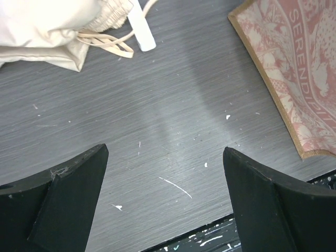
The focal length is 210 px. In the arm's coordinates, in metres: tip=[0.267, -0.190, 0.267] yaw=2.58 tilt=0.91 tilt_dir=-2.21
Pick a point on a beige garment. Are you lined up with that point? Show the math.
Beige garment: at (47, 32)
Spot straight below the gripper: (153, 138)
Offset right in the picture ≈ -0.159 m
Offset up in the picture ≈ 0.157 m
Picture right, in the arm's axes = (cos(yaw), sin(yaw)) = (cos(2.58), sin(2.58)) = (-0.846, 0.533)
Picture up, in the arm's axes = (-sin(yaw), cos(yaw)) = (-0.533, -0.846)
Move = offset right × picture right + offset up × picture up = -0.159 × (-0.846, 0.533) + 0.157 × (-0.533, -0.846) = (0.051, -0.218) m
Goal = tip + move = (0.267, -0.190) + (0.051, -0.218) = (0.318, -0.408) m
Distance to move = √(0.051² + (-0.218)²) = 0.224 m
Lined up (within 0.02 m)? 0.224 ≥ 0.02, so no
